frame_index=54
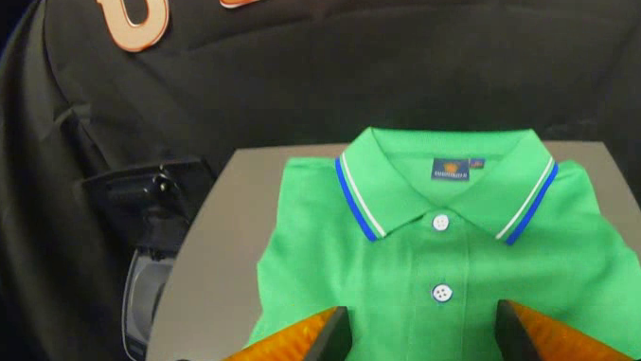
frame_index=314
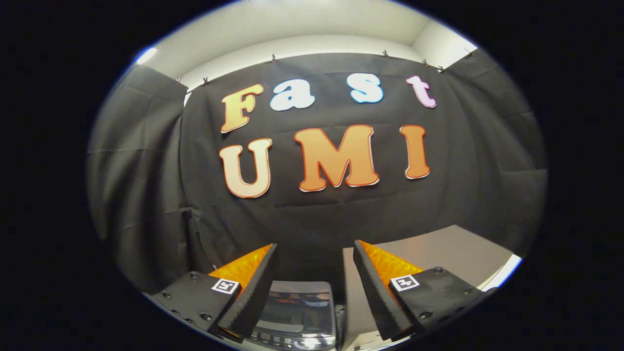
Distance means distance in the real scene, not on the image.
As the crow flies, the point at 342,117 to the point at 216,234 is 1.029 metres.
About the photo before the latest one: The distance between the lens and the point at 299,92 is 0.688 metres.
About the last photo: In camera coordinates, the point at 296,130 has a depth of 0.714 metres.
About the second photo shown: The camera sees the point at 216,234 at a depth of 0.747 metres.
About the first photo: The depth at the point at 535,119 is 0.577 metres.
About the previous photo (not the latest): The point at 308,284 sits 0.175 metres from the camera.
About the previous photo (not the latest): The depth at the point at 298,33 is 0.570 metres.
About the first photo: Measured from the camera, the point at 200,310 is 0.203 metres away.
